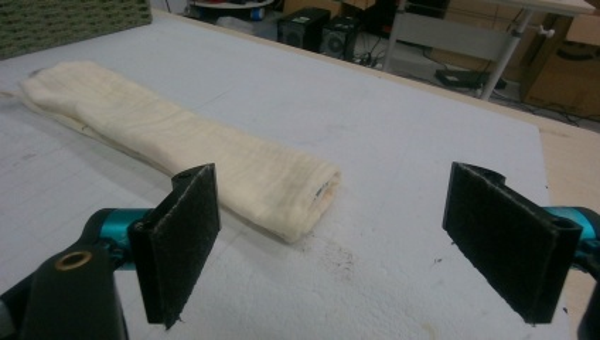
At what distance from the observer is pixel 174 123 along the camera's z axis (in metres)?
0.260

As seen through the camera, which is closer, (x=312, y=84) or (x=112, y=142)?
(x=112, y=142)

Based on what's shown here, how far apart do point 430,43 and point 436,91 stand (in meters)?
1.500

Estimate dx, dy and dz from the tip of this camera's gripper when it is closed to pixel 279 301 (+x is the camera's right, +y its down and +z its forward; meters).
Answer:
(-0.020, 0.067, 0.059)

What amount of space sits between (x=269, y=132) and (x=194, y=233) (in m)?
0.216

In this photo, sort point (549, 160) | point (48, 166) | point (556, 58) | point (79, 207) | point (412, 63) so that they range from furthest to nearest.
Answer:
point (412, 63), point (556, 58), point (549, 160), point (48, 166), point (79, 207)

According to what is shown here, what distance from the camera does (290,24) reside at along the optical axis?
161.7cm

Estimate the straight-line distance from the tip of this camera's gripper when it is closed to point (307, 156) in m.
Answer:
0.122

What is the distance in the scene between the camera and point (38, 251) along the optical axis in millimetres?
181

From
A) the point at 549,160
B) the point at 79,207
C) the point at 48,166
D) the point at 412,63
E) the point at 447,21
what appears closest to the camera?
the point at 79,207

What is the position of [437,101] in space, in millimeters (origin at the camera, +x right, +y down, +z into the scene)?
(171, -84, 380)

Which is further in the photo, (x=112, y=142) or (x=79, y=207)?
(x=112, y=142)

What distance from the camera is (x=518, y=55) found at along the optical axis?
207.5 centimetres

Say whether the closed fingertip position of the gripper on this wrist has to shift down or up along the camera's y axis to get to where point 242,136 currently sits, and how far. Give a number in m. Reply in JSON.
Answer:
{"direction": "up", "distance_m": 0.034}

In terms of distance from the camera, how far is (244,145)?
0.247m

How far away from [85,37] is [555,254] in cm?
55.2

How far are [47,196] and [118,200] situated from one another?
0.157 feet

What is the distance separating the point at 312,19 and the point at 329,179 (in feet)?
5.541

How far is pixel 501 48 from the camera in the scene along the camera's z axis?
1.563m

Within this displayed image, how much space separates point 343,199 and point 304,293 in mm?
84

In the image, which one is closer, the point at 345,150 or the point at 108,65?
the point at 345,150

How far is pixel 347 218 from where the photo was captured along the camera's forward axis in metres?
0.222

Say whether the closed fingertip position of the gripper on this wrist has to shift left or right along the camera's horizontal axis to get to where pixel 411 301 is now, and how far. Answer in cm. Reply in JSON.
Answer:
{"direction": "right", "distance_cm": 5.6}

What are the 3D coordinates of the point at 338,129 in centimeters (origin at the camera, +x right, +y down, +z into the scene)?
(4.0, -4.0, 31.0)

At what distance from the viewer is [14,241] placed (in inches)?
7.25

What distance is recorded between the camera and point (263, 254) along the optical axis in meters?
0.194

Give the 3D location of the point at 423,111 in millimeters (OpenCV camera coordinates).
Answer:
(145, -68, 358)
